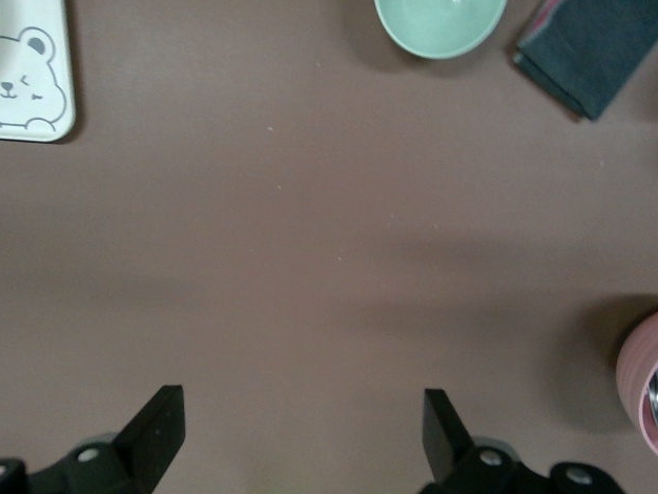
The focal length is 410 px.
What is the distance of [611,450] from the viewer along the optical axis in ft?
1.79

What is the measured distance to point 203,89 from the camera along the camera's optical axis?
0.43 metres

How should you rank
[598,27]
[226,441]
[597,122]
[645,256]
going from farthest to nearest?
[226,441]
[645,256]
[597,122]
[598,27]

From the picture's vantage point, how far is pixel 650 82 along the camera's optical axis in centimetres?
43.1

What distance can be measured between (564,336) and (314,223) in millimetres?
345

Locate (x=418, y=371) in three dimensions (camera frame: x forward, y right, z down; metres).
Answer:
(0.516, 0.115, 0.159)

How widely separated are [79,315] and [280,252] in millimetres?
261

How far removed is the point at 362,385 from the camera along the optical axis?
52.1 centimetres

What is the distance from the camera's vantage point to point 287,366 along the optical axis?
514 millimetres

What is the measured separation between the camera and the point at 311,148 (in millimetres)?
448

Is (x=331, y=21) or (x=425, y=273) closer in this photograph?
(x=331, y=21)

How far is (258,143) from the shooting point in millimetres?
447

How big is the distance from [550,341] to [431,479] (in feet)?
0.82

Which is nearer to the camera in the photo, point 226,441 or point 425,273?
point 425,273

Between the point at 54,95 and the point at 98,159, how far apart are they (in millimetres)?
75

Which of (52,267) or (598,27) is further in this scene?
(52,267)

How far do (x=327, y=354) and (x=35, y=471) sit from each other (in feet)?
1.42

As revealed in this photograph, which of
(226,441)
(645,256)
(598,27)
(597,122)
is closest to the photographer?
(598,27)

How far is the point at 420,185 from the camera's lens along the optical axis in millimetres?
458

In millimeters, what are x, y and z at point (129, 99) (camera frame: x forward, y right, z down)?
(435, -213, -158)

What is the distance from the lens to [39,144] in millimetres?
447

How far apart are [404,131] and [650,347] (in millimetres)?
356

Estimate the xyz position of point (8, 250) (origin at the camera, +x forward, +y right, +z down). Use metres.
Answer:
(0.476, -0.374, 0.004)
